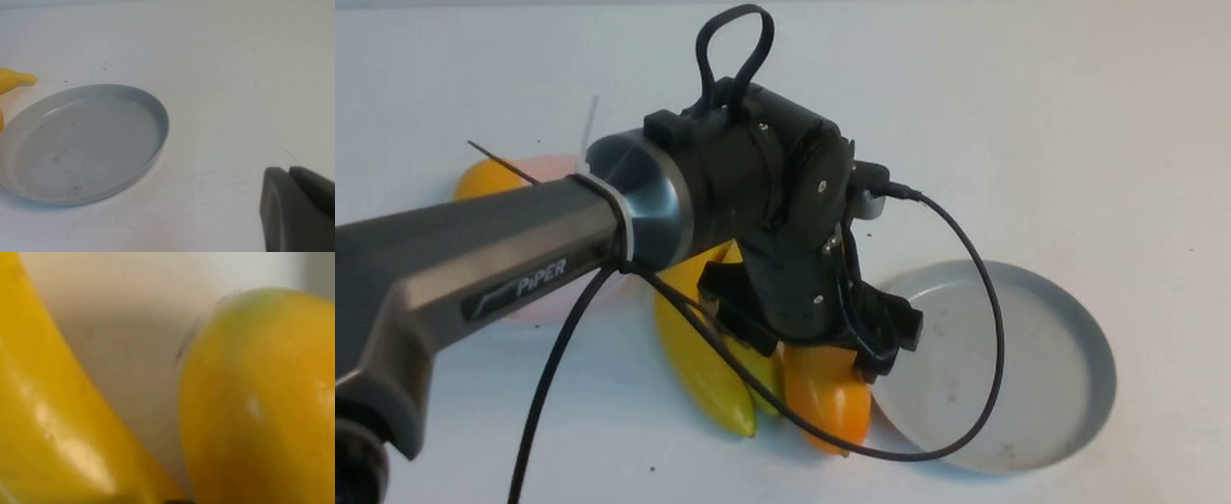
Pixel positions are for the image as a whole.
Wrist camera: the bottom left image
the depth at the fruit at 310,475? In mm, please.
97 millimetres

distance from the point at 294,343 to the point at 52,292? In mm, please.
73 millimetres

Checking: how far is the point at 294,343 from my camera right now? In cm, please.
10.4 centimetres

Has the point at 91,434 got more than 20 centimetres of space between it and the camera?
nope

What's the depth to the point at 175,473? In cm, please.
15.8 centimetres

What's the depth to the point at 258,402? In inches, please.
4.0 inches

